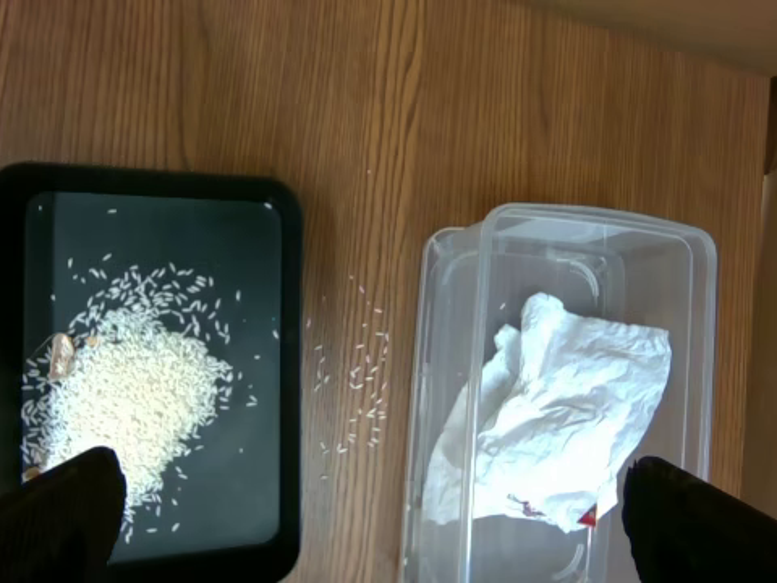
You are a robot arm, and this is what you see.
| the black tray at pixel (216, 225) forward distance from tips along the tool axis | 28.7 cm |
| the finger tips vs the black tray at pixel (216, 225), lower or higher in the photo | Lower |
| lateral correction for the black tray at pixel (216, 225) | Left |
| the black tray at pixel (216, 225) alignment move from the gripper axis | Left by 11.5 cm, then down by 4.9 cm |
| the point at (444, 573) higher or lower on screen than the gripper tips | Lower |
